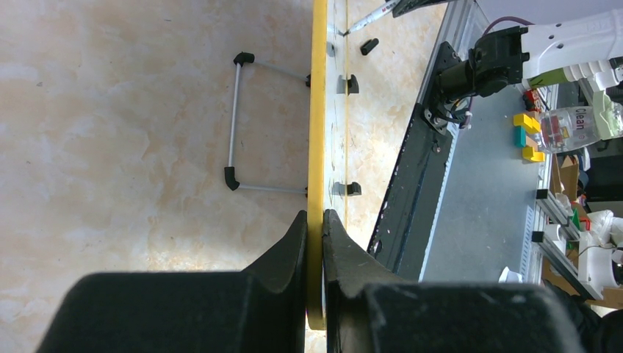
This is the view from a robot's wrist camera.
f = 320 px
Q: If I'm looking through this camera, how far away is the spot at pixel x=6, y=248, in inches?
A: 9.1 in
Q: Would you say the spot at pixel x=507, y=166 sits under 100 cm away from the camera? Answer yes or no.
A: Yes
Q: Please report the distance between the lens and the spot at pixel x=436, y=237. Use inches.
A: 21.7 in
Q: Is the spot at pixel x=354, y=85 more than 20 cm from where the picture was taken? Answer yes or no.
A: Yes
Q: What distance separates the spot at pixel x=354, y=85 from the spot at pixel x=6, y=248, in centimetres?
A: 41.2 cm
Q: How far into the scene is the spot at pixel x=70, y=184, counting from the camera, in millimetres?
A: 259 mm
